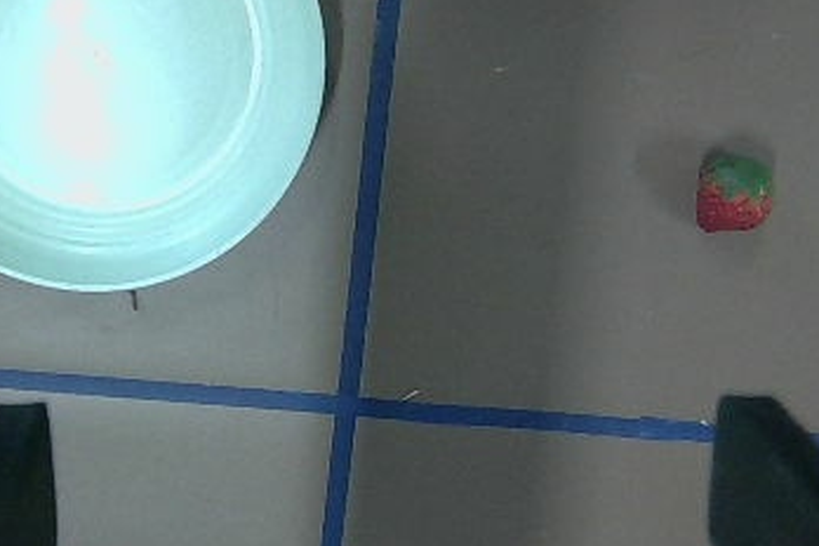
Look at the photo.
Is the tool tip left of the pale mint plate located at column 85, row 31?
Nope.

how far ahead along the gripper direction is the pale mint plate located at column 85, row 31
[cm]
About 31.2 cm.

